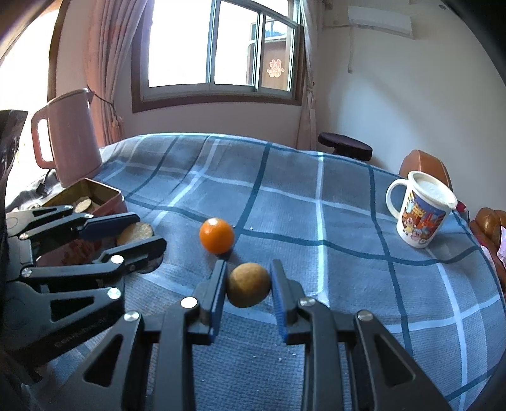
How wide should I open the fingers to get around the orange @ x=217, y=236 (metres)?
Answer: 0.036 metres.
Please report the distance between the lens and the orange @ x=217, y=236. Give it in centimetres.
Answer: 18.9 centimetres.
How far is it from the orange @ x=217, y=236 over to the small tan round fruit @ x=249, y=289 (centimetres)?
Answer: 9.6 centimetres.
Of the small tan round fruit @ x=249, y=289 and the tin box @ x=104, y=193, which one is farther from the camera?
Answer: The tin box.
